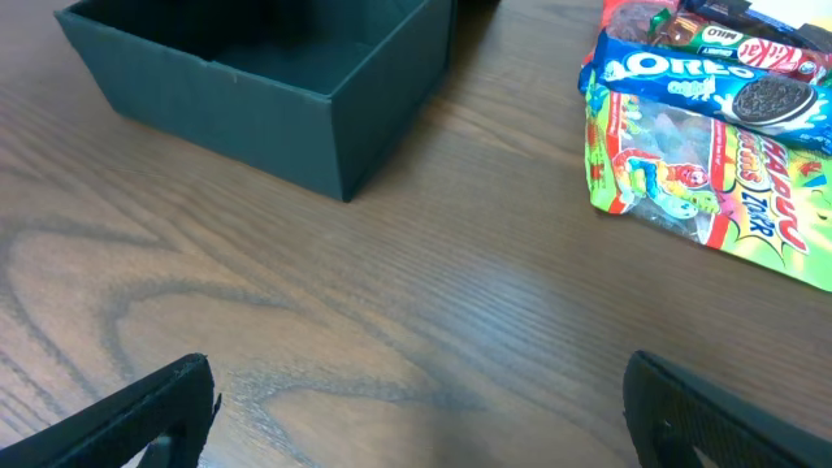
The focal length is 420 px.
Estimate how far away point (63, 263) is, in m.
0.238
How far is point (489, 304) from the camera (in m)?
0.233
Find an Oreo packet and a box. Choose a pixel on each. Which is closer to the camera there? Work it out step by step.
Oreo packet: at (778, 105), depth ≈ 29.6 cm
Box: at (313, 112), depth ≈ 21.8 cm
Comparison: 21.8 < 29.6
Answer: box
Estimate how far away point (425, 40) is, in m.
0.297
